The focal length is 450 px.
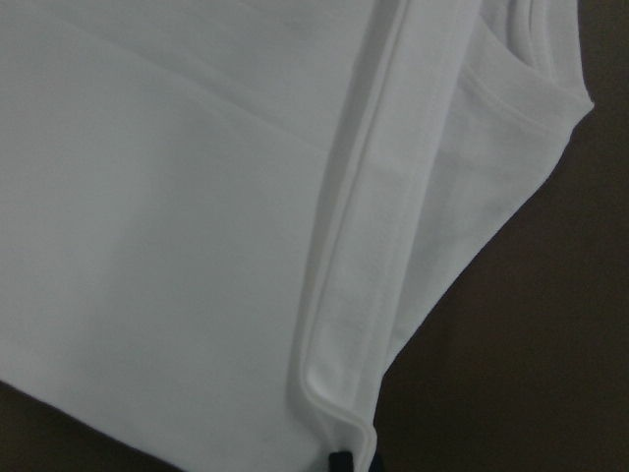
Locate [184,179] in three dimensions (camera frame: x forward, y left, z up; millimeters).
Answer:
(183, 53, 22)

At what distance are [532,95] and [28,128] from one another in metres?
0.217

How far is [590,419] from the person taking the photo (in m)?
0.210

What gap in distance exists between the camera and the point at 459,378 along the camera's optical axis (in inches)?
7.88

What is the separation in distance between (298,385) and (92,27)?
0.165m

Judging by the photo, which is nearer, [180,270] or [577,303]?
[180,270]

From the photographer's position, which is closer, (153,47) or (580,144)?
(153,47)

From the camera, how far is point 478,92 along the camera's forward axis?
0.210m

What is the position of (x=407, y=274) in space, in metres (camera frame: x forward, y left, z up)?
(0.198, -0.040, -0.018)

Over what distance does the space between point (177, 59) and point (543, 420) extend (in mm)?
225

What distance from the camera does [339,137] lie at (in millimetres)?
196

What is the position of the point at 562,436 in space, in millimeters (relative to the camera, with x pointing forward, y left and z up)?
(207, -113, -92)

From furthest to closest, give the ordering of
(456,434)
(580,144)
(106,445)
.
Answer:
(580,144) > (456,434) > (106,445)

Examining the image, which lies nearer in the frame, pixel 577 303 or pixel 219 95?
pixel 219 95

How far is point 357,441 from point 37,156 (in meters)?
0.166

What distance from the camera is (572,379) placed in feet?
0.690

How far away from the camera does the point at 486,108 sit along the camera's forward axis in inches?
8.26

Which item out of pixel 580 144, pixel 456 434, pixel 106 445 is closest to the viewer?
pixel 106 445

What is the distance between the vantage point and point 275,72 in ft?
0.634

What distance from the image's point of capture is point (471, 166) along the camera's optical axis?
206mm

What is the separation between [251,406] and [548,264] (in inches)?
5.85

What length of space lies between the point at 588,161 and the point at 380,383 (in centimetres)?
14.6

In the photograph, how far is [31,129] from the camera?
0.175 metres
